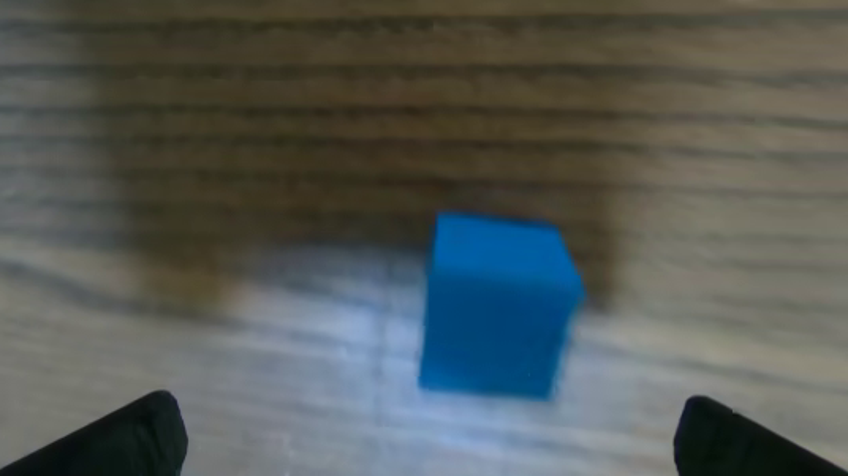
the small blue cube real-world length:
3.6 cm
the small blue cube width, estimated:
2.5 cm
